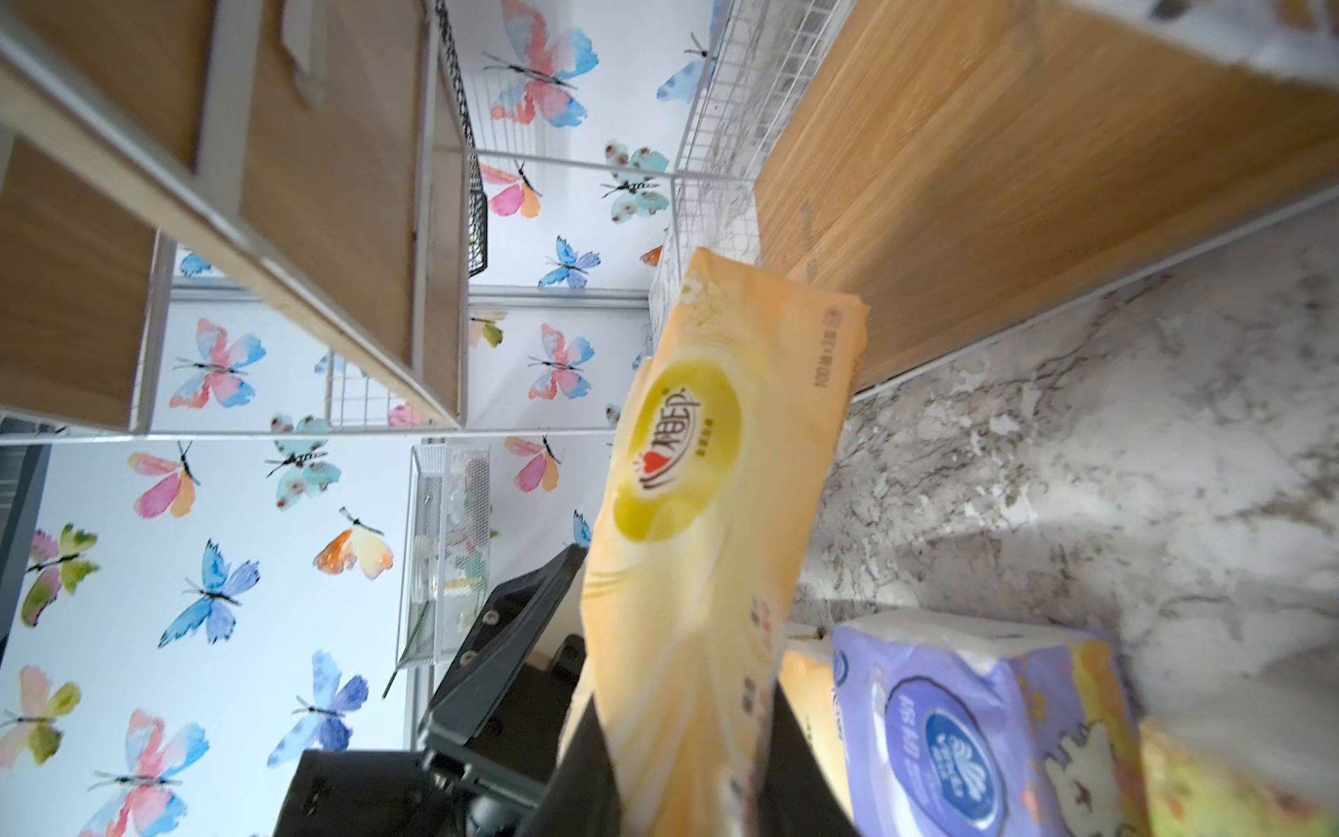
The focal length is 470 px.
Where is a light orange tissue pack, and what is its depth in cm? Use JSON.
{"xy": [741, 396], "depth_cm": 8.7}
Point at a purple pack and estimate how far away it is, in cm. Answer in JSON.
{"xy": [983, 713], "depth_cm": 14.1}
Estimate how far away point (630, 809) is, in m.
0.062
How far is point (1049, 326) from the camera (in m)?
0.173
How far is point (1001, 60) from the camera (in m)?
0.173
